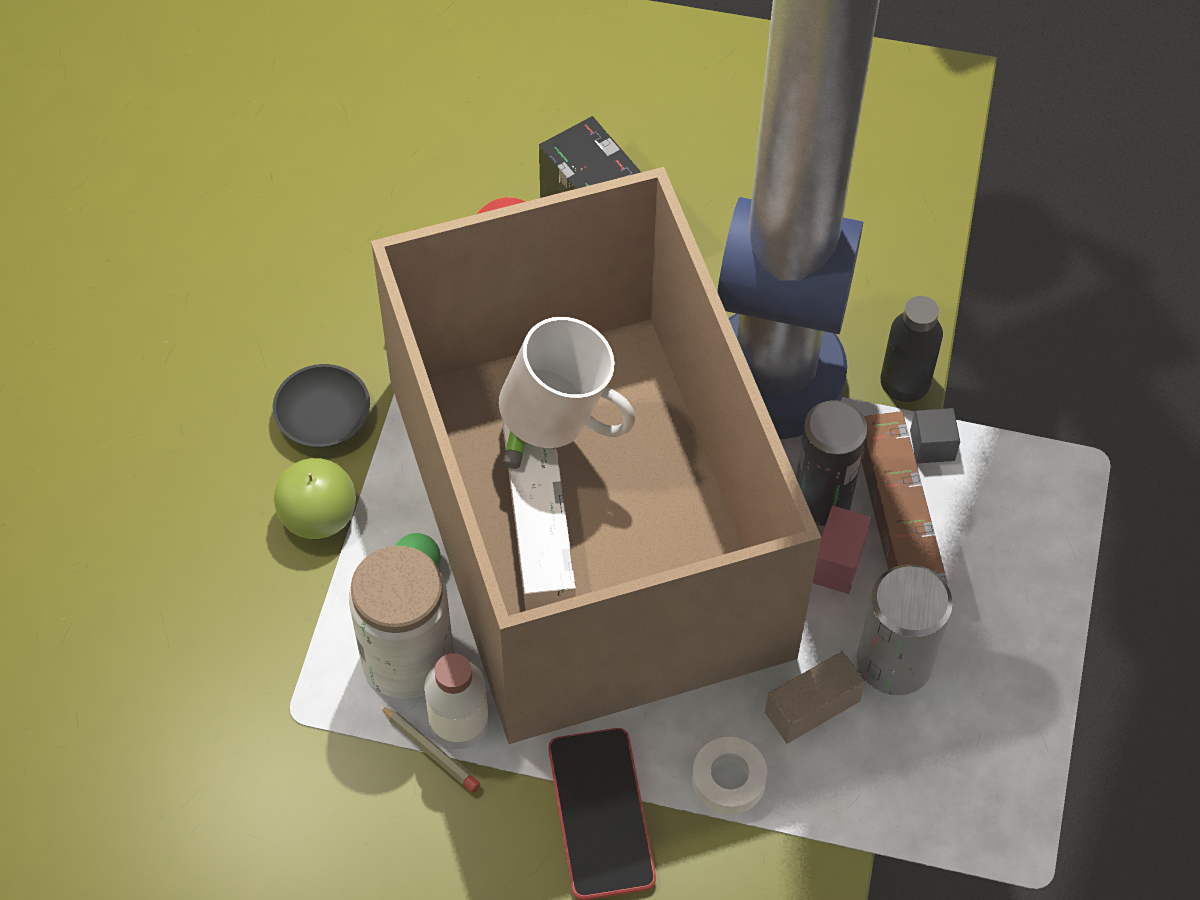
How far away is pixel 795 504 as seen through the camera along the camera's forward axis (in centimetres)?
173.6

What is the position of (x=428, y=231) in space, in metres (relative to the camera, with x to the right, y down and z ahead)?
(-0.145, -0.184, 1.868)

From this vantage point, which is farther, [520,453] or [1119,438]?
[1119,438]

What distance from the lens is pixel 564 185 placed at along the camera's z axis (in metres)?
2.09

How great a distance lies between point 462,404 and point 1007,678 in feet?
1.80

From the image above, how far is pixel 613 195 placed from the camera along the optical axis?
1901mm

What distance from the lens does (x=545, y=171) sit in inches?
83.27

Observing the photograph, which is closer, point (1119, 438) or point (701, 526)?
point (701, 526)

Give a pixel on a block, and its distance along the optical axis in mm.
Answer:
(935, 435), 1984 mm

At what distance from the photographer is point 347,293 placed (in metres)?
2.10

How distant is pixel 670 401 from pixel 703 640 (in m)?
0.30

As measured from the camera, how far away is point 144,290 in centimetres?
210.4

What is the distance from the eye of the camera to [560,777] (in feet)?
6.05

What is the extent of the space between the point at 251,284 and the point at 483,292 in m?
0.27

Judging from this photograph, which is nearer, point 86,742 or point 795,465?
point 86,742

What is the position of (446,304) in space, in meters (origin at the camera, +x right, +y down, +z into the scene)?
(-0.136, -0.129, 1.959)

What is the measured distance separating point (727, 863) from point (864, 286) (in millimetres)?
595

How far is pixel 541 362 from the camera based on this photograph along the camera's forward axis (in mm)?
1961

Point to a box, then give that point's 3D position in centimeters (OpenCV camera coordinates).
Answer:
(898, 495), at (26.3, 4.0, 194.9)
